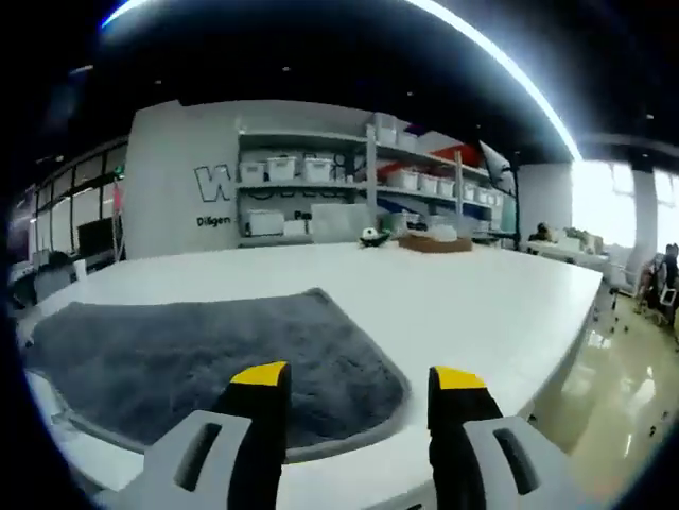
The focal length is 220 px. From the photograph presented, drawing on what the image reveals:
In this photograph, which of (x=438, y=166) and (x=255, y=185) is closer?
(x=255, y=185)

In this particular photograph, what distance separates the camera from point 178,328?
9.96 inches

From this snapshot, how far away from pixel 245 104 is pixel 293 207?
5.418 feet

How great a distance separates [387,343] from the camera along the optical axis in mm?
277

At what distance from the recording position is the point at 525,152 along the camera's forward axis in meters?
3.610

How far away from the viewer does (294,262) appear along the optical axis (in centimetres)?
75.9

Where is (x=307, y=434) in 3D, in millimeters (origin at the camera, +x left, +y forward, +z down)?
(34, 134, 130)

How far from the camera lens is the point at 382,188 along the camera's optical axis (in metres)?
2.558

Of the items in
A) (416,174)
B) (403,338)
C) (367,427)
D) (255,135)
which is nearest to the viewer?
(367,427)

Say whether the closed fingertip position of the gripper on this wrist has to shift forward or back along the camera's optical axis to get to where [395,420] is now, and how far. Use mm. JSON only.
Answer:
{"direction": "forward", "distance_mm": 24}

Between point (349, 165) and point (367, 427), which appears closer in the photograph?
point (367, 427)

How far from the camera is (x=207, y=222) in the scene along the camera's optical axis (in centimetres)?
233.9

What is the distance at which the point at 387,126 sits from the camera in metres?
2.436

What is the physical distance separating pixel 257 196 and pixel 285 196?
1.221 ft

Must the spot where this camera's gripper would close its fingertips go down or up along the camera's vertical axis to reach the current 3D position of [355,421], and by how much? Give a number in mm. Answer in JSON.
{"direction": "down", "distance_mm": 70}

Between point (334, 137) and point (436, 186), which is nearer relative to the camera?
point (334, 137)

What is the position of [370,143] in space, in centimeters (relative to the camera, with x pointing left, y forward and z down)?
(-22.0, 232.0, -138.7)

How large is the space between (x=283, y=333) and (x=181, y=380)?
0.500 feet

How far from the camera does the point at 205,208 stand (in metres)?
2.291

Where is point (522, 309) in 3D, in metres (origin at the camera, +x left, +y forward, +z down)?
(-0.339, 0.344, 0.090)

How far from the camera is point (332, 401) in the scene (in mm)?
169

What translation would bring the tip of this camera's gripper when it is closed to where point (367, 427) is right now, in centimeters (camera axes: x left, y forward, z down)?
(-0.1, 1.5, 7.3)

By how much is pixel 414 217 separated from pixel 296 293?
109.00 inches

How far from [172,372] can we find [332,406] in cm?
18.0

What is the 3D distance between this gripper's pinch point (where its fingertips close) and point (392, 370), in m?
0.107

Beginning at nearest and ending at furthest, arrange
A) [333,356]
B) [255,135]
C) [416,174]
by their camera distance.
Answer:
[333,356]
[255,135]
[416,174]

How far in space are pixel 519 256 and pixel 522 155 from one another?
5004mm
